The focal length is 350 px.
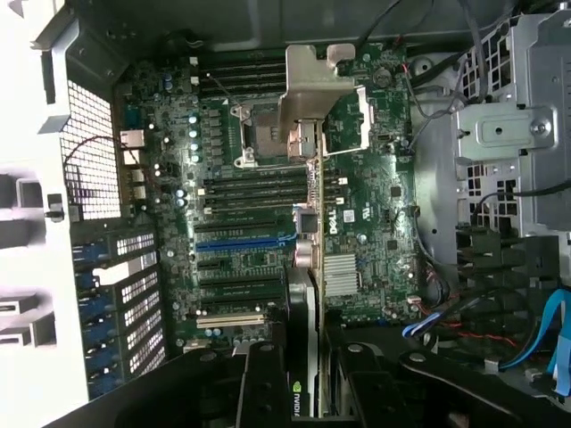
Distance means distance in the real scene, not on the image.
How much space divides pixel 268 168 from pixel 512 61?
0.24m

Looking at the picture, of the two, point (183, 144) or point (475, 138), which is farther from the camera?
point (183, 144)

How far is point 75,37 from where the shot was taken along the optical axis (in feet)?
0.80

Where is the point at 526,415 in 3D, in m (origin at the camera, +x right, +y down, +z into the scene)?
(0.051, 0.042, 0.073)

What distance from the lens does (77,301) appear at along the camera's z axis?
23.6 cm

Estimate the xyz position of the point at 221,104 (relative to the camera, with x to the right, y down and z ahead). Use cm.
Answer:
(-6.8, -12.2, 37.7)

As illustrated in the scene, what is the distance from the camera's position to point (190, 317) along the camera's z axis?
1.269 feet

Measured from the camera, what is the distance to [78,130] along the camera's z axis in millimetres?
281

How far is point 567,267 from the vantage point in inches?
11.90

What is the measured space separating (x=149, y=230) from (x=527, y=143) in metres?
0.37

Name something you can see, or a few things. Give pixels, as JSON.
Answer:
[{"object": "gpu", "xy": [312, 223]}]

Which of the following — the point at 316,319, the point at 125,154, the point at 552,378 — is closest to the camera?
the point at 316,319

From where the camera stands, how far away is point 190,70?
14.29 inches

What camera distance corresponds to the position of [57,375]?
41.0cm

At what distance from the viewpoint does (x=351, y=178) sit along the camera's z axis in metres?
0.38

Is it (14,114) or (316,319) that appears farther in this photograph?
(14,114)

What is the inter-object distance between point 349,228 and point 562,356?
210 millimetres

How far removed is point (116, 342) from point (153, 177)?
174mm
